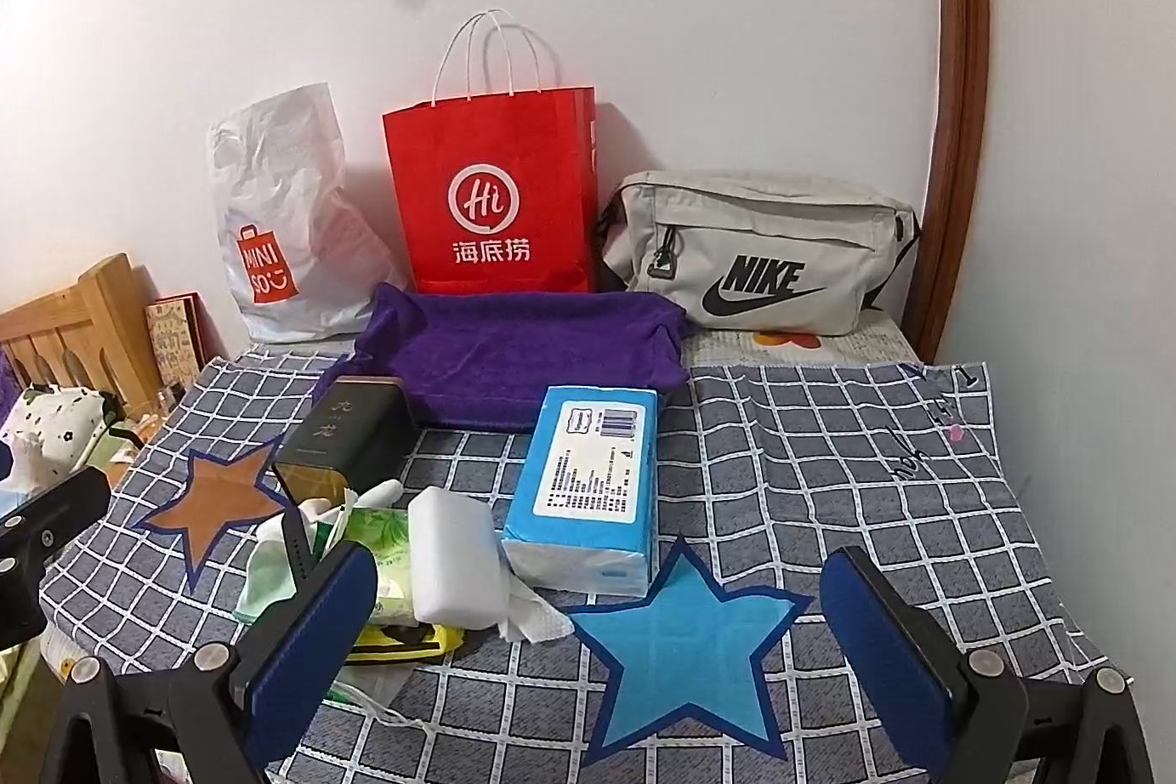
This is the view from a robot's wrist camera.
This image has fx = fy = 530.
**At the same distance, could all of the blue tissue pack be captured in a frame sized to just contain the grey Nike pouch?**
Yes.

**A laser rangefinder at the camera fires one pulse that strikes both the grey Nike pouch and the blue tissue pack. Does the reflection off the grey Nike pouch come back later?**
Yes.

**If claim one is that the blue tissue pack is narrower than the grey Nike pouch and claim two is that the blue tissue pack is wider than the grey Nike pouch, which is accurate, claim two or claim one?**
Claim one.

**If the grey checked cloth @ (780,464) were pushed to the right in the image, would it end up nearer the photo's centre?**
No.

